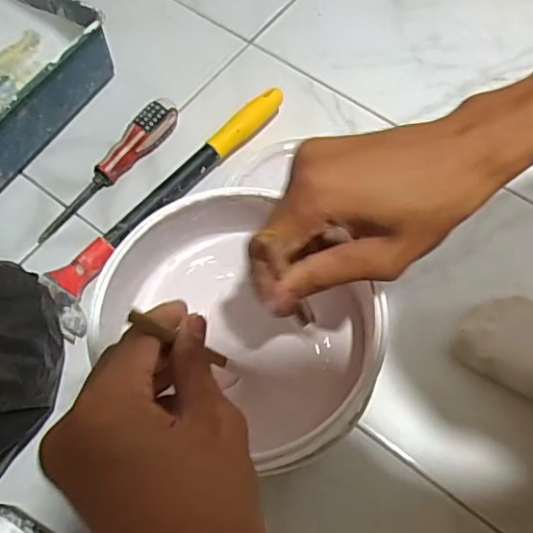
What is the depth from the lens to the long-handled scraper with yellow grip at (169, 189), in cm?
56.1
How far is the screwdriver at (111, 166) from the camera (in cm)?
57.9
